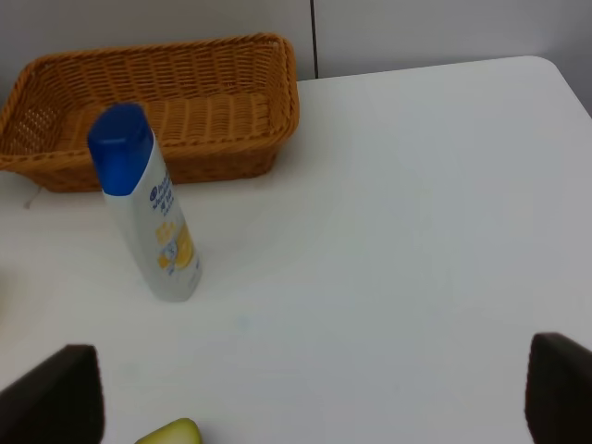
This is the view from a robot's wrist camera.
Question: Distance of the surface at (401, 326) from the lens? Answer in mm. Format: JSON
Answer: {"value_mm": 443}

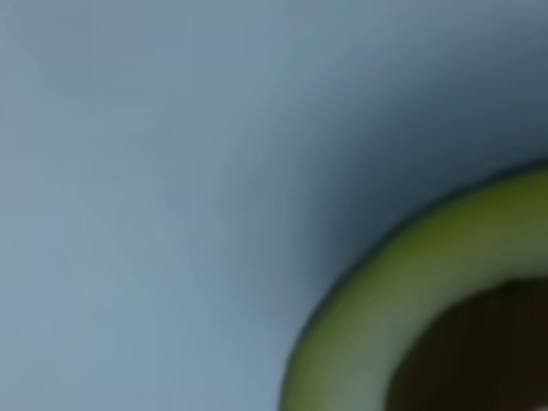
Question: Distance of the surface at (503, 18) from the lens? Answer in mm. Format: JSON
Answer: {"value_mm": 175}

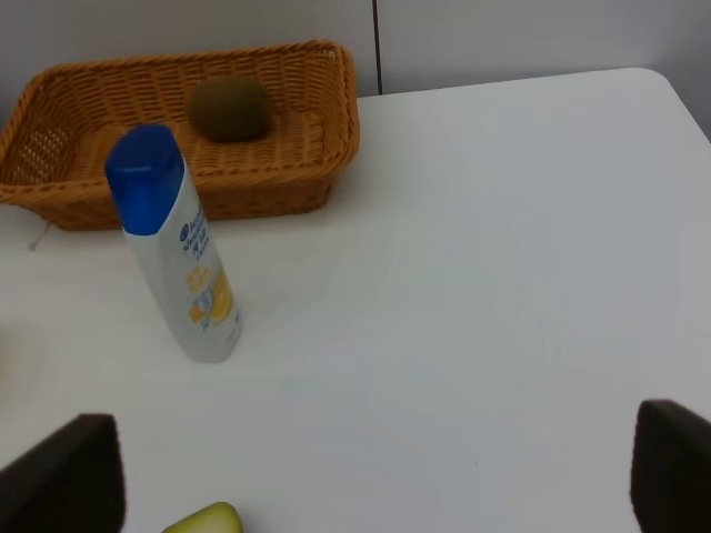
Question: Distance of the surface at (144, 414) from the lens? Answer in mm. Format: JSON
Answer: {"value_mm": 453}

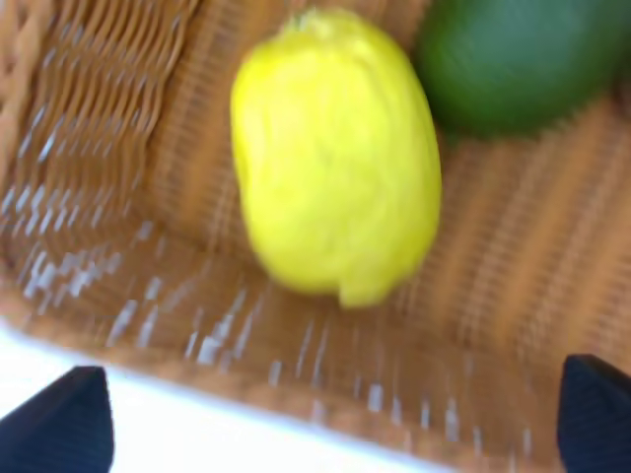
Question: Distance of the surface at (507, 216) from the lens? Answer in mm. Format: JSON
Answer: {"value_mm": 243}

